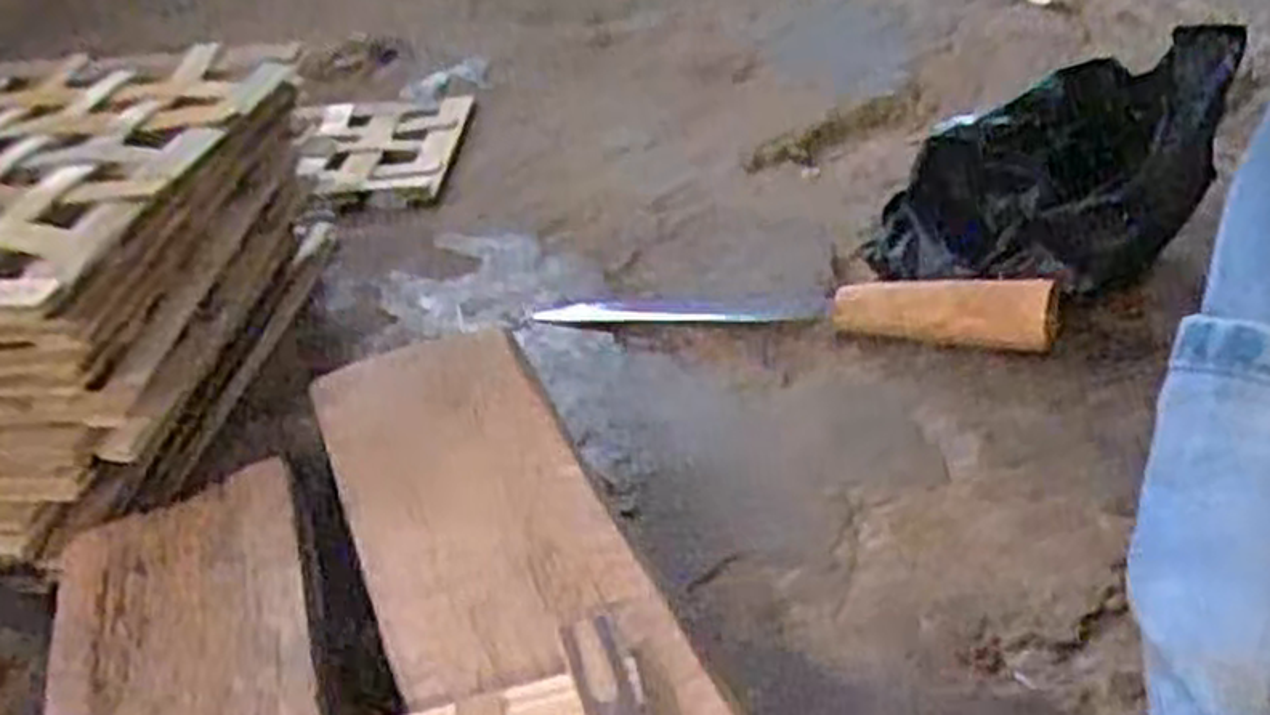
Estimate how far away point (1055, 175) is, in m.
0.719
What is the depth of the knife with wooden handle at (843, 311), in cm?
77.5
